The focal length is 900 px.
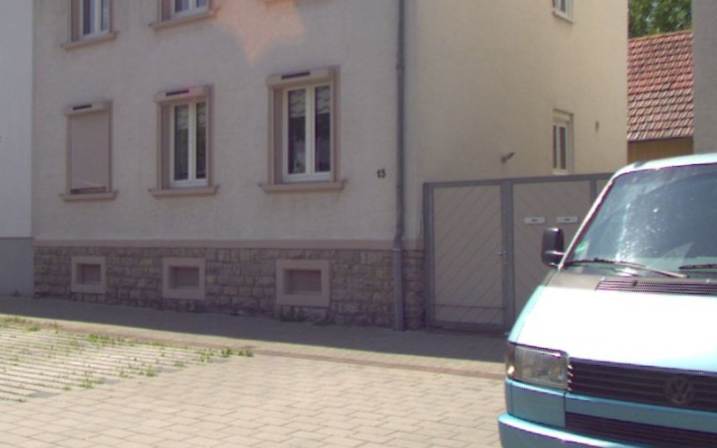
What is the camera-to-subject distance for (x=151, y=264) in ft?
50.9

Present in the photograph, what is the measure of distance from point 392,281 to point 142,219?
17.2ft

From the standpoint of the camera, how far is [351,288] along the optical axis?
43.4ft

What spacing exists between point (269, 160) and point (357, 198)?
5.66 ft

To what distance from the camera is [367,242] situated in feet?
43.0

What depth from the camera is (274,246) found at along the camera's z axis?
13979 mm

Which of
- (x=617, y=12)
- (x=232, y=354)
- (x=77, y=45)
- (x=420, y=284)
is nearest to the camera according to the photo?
(x=232, y=354)

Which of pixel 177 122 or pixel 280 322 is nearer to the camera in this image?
pixel 280 322

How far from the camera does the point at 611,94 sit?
64.5 ft

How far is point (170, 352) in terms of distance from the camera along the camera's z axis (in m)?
11.0

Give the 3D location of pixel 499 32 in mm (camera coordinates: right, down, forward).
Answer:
(2230, -3013, 15040)

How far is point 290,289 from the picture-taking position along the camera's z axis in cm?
1400

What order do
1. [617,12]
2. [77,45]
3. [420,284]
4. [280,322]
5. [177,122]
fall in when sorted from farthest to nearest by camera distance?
1. [617,12]
2. [77,45]
3. [177,122]
4. [280,322]
5. [420,284]

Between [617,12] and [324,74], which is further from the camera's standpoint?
[617,12]

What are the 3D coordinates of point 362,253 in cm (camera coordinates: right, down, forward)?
(2, 41, 1312)

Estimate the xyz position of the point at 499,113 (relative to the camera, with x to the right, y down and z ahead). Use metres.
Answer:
(2.22, -1.73, 14.98)

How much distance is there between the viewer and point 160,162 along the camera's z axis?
15.4m

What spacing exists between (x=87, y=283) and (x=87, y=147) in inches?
99.5

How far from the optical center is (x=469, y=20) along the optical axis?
14.1 m

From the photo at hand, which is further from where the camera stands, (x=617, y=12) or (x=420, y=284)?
(x=617, y=12)

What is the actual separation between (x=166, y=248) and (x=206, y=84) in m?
2.84

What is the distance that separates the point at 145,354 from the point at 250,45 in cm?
564

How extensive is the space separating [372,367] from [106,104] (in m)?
8.74
